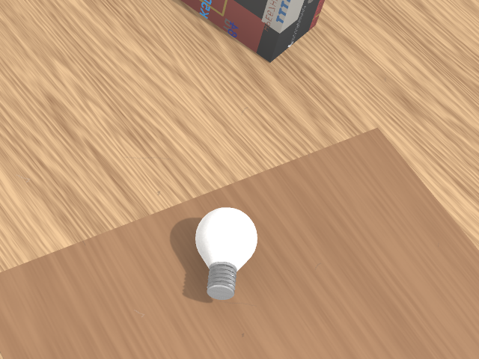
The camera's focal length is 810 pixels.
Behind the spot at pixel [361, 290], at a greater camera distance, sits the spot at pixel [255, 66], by 85 mm.
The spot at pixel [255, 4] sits 499 mm from the camera.
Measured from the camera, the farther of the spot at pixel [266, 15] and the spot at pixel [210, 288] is the spot at pixel [266, 15].
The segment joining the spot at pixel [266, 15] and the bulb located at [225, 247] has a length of 169 mm.
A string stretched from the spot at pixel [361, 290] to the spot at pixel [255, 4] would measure 187 mm.
